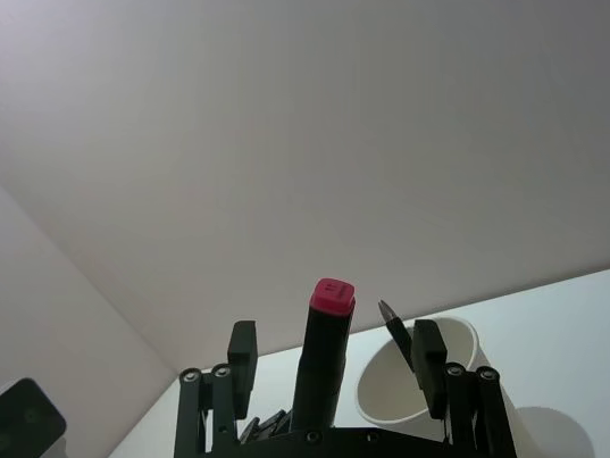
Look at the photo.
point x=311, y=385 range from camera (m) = 0.15
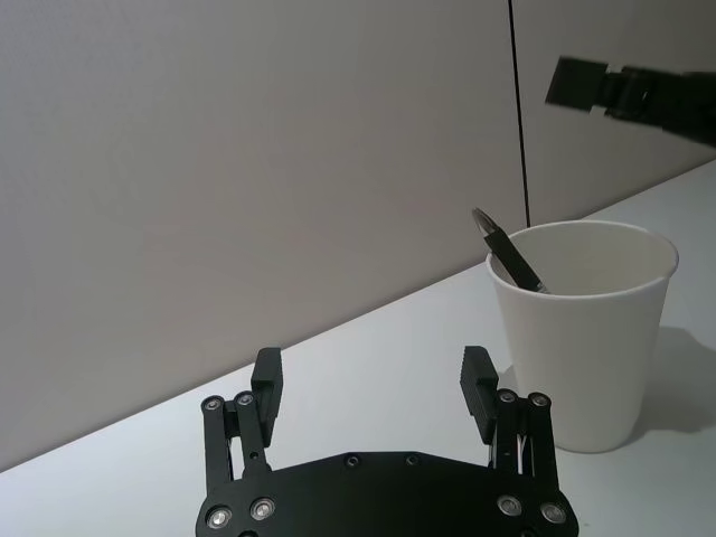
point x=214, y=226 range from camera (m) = 0.37
